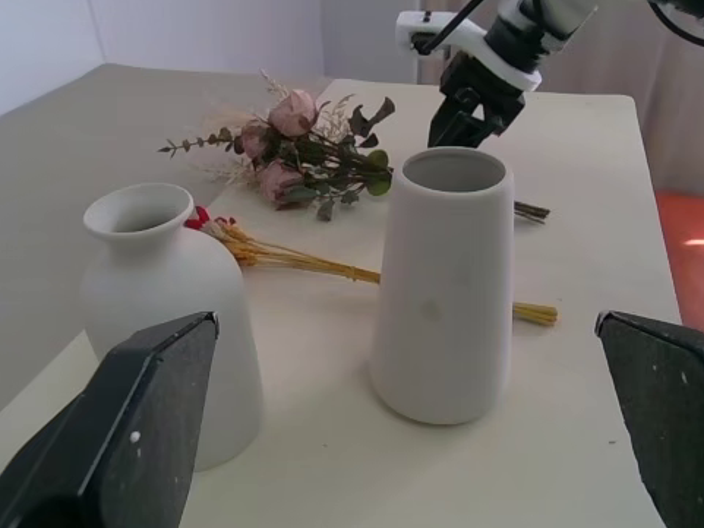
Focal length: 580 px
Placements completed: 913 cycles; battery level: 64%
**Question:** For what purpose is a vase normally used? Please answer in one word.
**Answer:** Decoration

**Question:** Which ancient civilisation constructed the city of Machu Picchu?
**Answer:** Machu Picchu was constructed by the Inca civilisation.

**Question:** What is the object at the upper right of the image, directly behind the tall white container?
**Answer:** It is a robotic arm with a black gripper.

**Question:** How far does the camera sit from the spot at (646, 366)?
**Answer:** About 8.8 centimeters from the camera.

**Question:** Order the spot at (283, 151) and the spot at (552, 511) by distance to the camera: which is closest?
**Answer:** The spot at (552, 511), it seems.

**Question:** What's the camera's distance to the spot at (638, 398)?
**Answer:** It's 9.0 centimeters away.

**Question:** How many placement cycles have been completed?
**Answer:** 913 cycles

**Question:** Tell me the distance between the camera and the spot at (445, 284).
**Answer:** Approximately 27.5 centimeters.

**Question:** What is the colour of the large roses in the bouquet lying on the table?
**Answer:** The large roses are pink.

